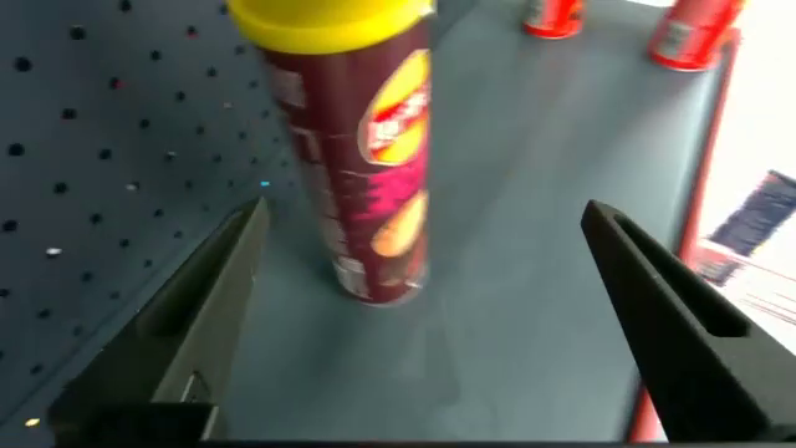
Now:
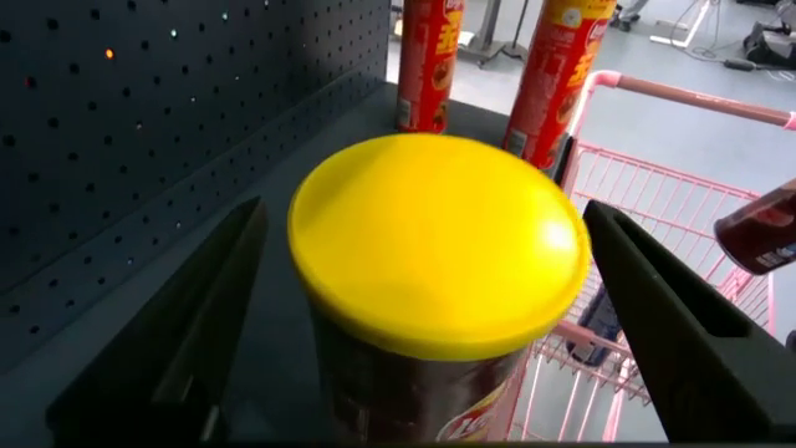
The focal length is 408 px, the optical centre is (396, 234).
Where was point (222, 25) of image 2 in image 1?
out of view
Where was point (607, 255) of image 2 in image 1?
on the gripper
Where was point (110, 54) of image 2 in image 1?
out of view
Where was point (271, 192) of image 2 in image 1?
hidden
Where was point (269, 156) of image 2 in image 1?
hidden
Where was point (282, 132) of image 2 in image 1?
hidden
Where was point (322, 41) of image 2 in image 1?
out of view
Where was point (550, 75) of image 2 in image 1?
out of view
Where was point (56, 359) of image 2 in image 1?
[258, 278]
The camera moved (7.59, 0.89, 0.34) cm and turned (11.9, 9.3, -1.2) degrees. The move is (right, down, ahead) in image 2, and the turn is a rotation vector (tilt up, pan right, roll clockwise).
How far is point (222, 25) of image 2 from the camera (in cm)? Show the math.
In image 1: out of view, so can't triangulate
Depth ≈ 35.1 cm
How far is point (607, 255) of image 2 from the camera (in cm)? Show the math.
In image 1: it moves with the camera, so can't triangulate
Depth ≈ 11.1 cm
